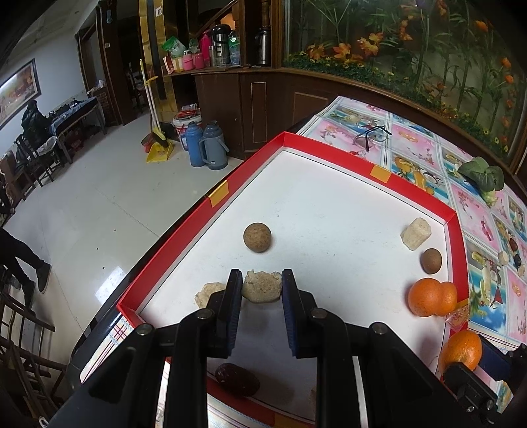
[request] Determine whether the small round tan fruit seen at (257, 235) is narrower than 40 millimeters.
[reply] yes
[request] What depth would a depth sensor at the camera report for the small round tan fruit seen at (257, 235)?
[reply] about 151 millimeters
